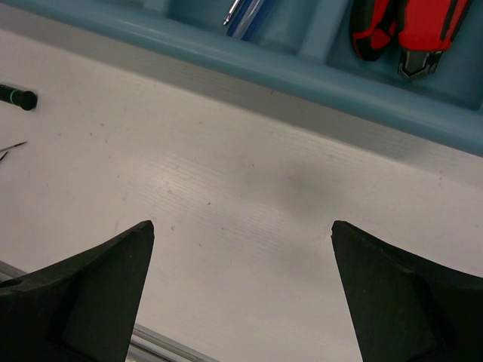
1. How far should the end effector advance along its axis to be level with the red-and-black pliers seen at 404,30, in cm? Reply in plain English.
The gripper's remaining advance to be level with the red-and-black pliers seen at 404,30 is 12.6 centimetres.
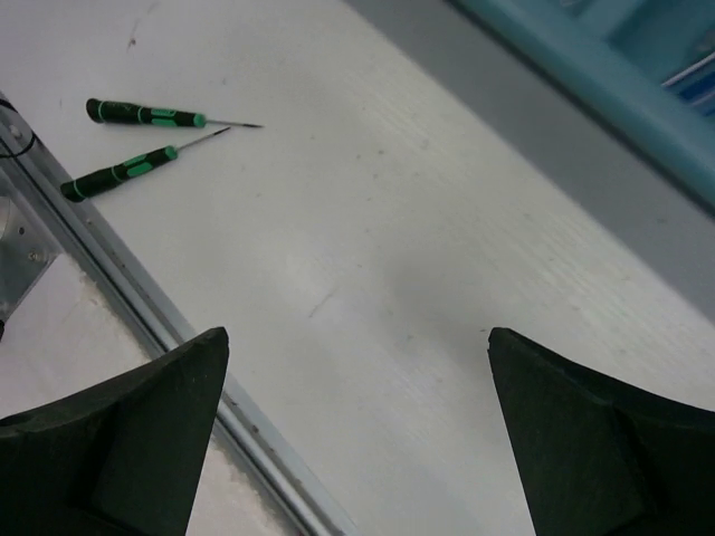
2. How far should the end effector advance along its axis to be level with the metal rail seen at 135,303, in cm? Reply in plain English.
The gripper's remaining advance to be level with the metal rail seen at 135,303 is 12.7 centimetres.
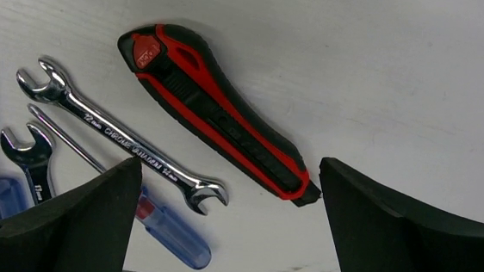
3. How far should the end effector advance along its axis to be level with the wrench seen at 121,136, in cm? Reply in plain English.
The gripper's remaining advance to be level with the wrench seen at 121,136 is 4.3 centimetres.
